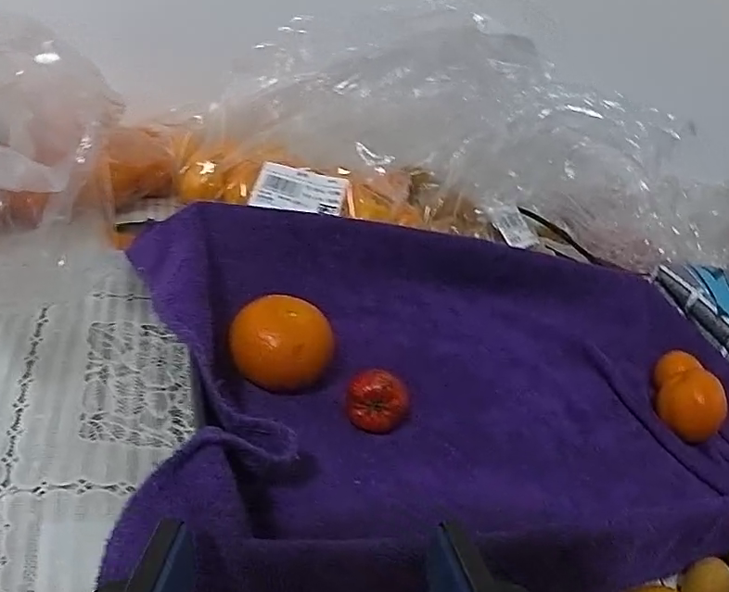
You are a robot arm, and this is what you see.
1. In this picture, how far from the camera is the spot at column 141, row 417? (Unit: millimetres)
approximately 196 mm
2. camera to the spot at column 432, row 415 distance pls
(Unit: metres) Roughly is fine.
approximately 0.24 m
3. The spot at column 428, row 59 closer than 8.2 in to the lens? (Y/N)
N
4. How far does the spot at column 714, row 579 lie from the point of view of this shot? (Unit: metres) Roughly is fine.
approximately 0.18 m
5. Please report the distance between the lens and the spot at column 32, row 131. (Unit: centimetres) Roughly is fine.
approximately 21 cm
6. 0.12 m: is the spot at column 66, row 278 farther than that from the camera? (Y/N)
Y
